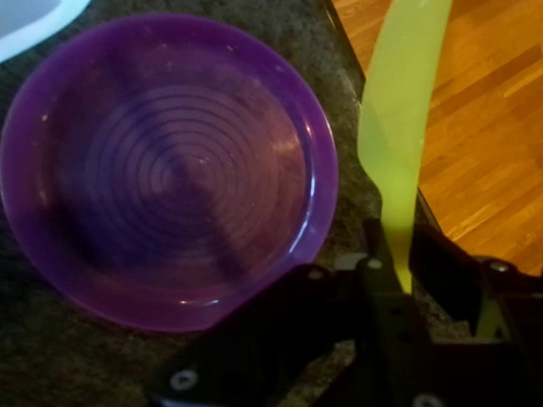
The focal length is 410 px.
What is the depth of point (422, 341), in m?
0.088
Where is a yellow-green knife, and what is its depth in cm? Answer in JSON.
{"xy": [402, 113], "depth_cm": 14.6}
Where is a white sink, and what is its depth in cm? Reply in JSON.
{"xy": [15, 42], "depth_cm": 23.0}
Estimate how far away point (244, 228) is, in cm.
28.0
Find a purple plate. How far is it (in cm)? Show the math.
Location: (190, 170)
Opposite edges: (27, 256), (301, 78)
Apparent size = √((301 - 27)² + (256 - 78)²) = 327 px
Physical size ≈ 19.3 cm
Distance = focal length · physical size / apparent size = 410 · 19.3 / 327 = 24.2 cm
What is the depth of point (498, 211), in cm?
132.2
